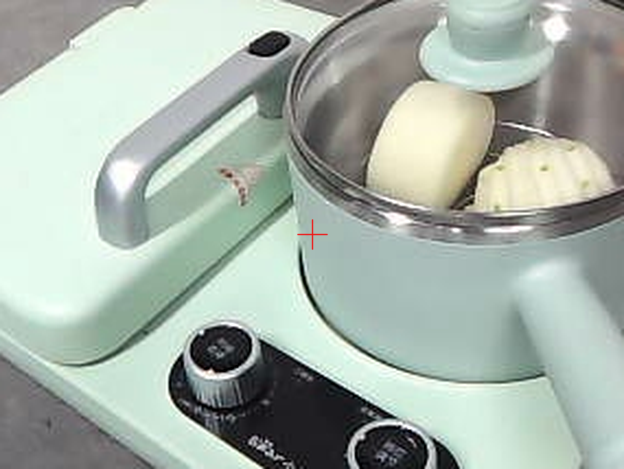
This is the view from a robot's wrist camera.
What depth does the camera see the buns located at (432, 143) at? around 42 cm
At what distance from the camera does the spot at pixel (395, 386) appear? around 41 cm
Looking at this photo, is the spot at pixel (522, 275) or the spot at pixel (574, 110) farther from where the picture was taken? the spot at pixel (574, 110)
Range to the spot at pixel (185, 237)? around 45 cm
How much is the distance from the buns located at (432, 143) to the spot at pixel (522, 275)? around 8 cm
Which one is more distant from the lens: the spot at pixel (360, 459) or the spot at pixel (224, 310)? the spot at pixel (224, 310)
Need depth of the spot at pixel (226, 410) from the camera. around 40 cm
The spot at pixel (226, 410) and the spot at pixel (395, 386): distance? around 7 cm
